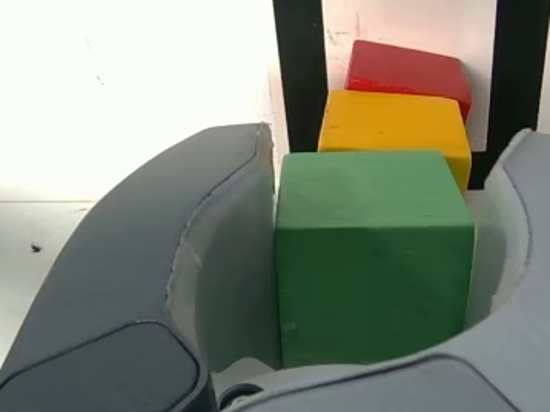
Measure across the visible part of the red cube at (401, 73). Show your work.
Real size ≈ 4.1 cm
Edge pixels: (351, 60), (469, 91)
Size in the image = √((469 − 351)² + (91 − 60)²) = 122 px
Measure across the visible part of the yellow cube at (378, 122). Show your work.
Real size ≈ 4.4 cm
Edge pixels: (325, 107), (469, 148)
Size in the image = √((469 − 325)² + (148 − 107)²) = 150 px
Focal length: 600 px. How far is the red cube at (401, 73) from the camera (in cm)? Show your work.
Depth = focal length × real size / size in the image = 600 × 4.1 / 122 = 20.2 cm
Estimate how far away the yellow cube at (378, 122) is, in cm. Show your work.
Depth = focal length × real size / size in the image = 600 × 4.4 / 150 = 17.6 cm
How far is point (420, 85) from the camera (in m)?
0.196
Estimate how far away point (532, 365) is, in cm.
6.1
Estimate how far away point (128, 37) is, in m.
0.240
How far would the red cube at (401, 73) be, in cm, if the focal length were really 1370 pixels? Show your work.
Depth = focal length × real size / size in the image = 1370 × 4.1 / 122 = 46.0 cm
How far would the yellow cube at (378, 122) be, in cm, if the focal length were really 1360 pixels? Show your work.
Depth = focal length × real size / size in the image = 1360 × 4.4 / 150 = 39.9 cm
